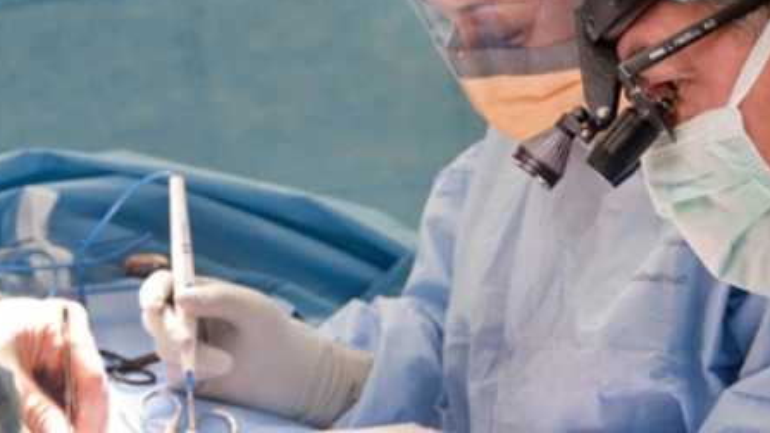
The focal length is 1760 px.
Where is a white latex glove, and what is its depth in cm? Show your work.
Position in the image: (252, 351)
Opposite edges: (140, 301), (357, 399)
Apparent span = sqrt((357 - 140)^2 + (399 - 301)^2) = 238 px
Actual span ≈ 19.8 cm
Depth = focal length * actual span / apparent span = 1760 * 19.8 / 238 = 146.4 cm
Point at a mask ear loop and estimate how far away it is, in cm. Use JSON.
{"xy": [765, 47], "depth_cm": 105.4}
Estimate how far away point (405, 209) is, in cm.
197.8
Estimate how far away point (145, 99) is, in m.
2.03
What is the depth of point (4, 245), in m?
1.73
